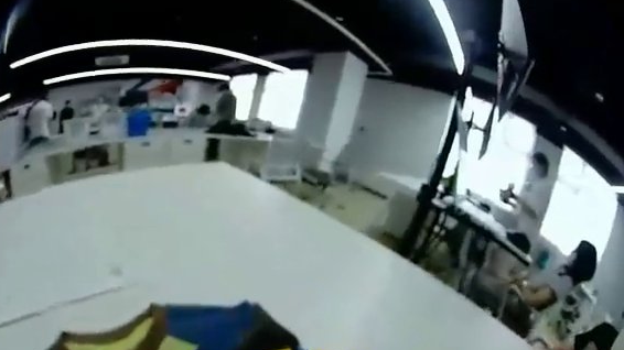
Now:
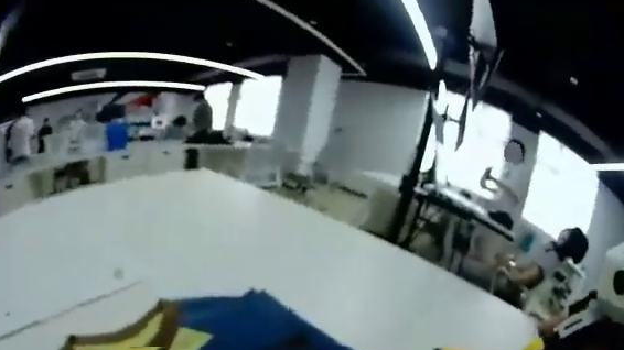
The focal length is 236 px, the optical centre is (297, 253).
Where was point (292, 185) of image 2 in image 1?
[313, 181]
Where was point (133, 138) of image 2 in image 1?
[156, 123]
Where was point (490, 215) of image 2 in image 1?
[507, 235]
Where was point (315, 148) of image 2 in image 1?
[338, 145]
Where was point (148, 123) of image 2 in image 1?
[171, 110]
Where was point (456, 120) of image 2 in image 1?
[481, 128]
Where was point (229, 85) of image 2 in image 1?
[255, 76]
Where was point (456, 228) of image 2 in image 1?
[473, 240]
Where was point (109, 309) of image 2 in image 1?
[103, 309]
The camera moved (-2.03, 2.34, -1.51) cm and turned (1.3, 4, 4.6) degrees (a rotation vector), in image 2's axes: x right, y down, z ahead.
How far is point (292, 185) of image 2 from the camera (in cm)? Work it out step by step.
Same point in image 1: (313, 181)
Lens distortion: small
With the camera's turn undone = (313, 181) rotated by (-1.3, -4, -4.6) degrees = (291, 187)
Disparity in y = 187 - 185 = 2 px, too small to triangulate
Depth by eye ≈ 319.6 cm
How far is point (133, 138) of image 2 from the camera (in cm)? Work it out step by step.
Same point in image 1: (156, 123)
Lens distortion: too large to triangulate
Depth by eye ≈ 427.0 cm
